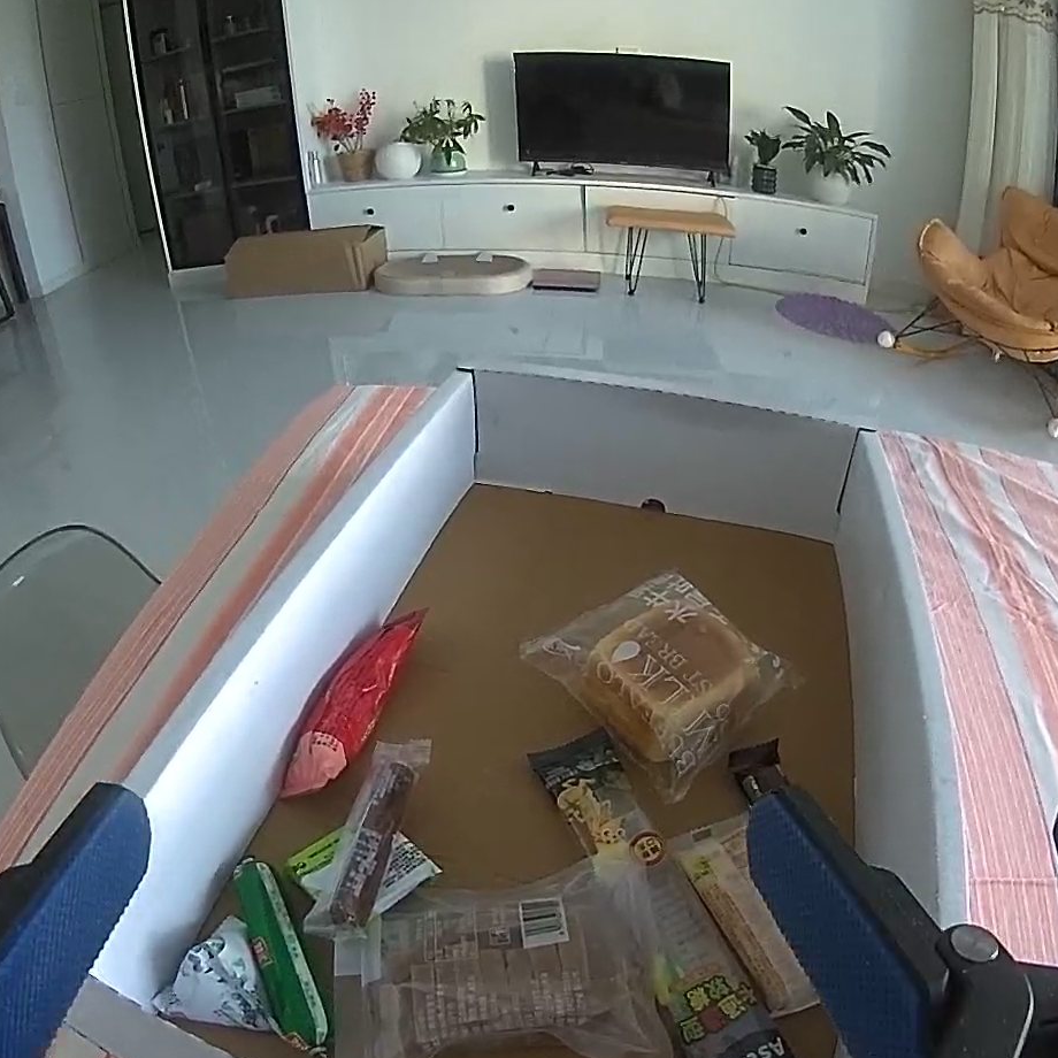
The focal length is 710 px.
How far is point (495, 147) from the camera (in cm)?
257.5
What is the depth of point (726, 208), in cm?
232.1
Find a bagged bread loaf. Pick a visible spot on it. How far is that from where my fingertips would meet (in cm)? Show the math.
Where the fingertips would meet: at (443, 768), depth ≈ 13.1 cm
Bagged bread loaf: at (654, 665), depth ≈ 33.2 cm
Forward = object depth - fingertip depth = 33.2 - 13.1 = 20.1 cm
Right of the fingertips ≈ 10.2 cm
Down from the fingertips ≈ 0.4 cm
Total distance = √(forward² + right² + down²) = √(20.1² + 10.2² + 0.4²) = 22.5 cm
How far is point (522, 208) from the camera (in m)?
2.543
